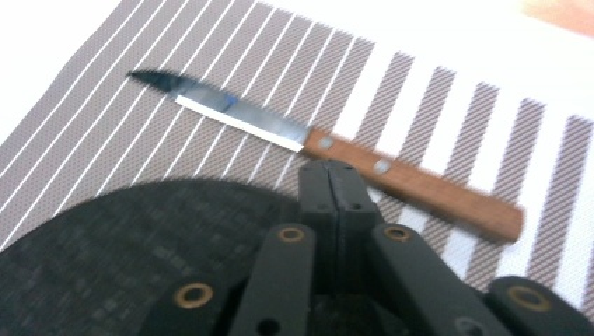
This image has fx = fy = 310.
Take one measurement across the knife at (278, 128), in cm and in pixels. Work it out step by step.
True size ≈ 19.9 cm
Edge pixels: (137, 71), (520, 228)
Apparent size = sqrt((520 - 137)^2 + (228 - 71)^2) = 414 px
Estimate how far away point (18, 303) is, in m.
0.116
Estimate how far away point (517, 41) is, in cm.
16.5
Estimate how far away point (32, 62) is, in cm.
17.2
